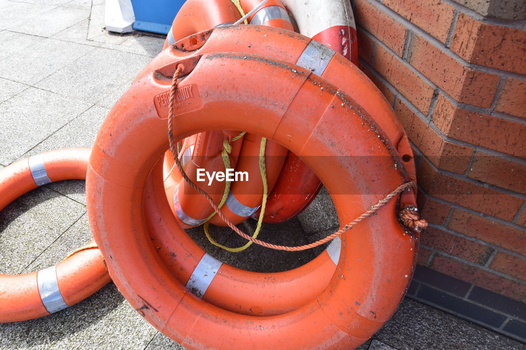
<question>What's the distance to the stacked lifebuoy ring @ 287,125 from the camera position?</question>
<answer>105.6 centimetres</answer>
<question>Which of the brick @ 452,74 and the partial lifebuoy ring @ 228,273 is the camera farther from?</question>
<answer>the partial lifebuoy ring</answer>
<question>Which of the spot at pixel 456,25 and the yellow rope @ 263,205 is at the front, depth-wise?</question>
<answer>the spot at pixel 456,25</answer>
